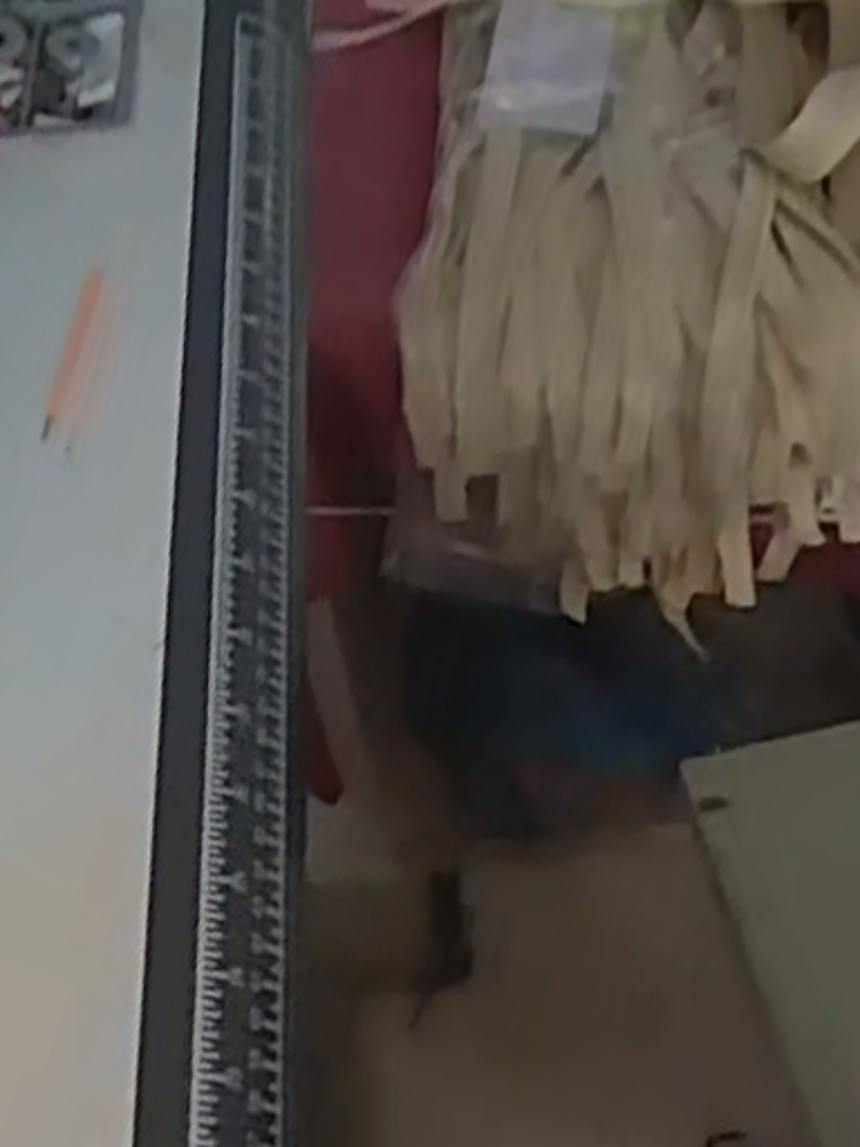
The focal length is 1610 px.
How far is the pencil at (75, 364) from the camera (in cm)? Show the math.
Edge pixels: (95, 269), (49, 439)
Physical size parallel to the image plane ≈ 5.8 cm
Size in pixels = √((95 − 49)² + (439 − 269)²) = 176 px
Distance from the camera = focal length × physical size ÷ size in pixels = 1610 × 5.8 ÷ 176 = 53.1 cm
